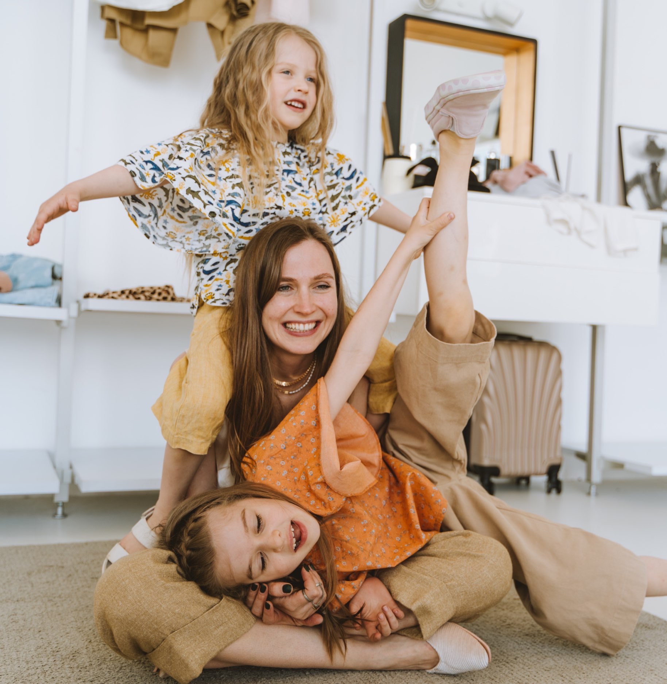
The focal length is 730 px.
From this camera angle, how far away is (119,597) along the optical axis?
2.86ft

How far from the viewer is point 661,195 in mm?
2664

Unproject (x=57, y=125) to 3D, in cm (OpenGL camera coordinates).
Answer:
(-77, 61, -204)

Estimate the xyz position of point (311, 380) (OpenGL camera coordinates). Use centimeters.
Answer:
(-4, -6, -121)

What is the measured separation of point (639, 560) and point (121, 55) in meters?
1.86

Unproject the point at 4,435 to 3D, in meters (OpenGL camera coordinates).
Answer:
(-0.91, -0.26, -2.02)

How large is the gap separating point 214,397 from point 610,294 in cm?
150

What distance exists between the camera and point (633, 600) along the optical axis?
104 cm

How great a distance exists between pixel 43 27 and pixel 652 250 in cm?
190

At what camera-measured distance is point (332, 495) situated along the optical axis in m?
1.01

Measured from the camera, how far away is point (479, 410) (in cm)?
218

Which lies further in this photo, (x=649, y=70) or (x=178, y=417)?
(x=649, y=70)

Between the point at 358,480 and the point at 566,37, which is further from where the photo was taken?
the point at 566,37

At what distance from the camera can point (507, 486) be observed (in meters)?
2.41

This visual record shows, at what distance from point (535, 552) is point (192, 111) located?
1.65 metres

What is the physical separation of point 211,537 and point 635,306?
5.72ft

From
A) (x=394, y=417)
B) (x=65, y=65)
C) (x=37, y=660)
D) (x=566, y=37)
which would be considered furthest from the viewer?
(x=566, y=37)

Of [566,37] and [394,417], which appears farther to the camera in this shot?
[566,37]

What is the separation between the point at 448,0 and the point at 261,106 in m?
1.35

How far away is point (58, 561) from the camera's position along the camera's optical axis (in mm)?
1467

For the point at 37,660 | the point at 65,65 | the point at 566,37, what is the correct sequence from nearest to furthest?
1. the point at 37,660
2. the point at 65,65
3. the point at 566,37

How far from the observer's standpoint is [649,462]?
2203mm

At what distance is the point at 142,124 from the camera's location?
6.95ft
